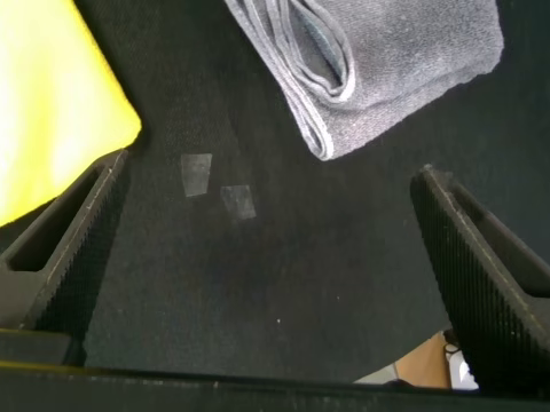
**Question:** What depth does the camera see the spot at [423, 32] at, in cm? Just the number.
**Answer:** 26.7

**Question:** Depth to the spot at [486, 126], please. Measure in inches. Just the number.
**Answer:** 13.3

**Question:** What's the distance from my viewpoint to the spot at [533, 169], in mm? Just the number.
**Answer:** 361

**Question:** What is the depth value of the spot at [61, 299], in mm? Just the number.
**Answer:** 72

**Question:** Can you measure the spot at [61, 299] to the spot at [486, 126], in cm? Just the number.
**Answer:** 35.7

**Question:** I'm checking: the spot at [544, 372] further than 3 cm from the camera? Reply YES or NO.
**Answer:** YES

